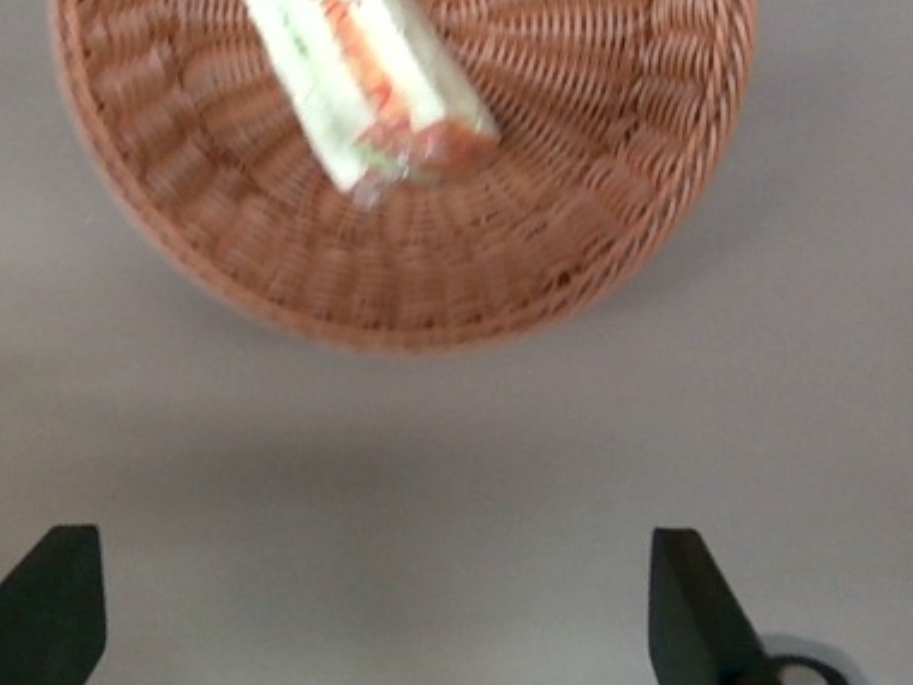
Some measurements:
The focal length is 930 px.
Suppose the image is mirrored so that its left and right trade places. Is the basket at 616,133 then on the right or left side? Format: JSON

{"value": "left"}

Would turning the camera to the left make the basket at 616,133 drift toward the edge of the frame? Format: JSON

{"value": "yes"}

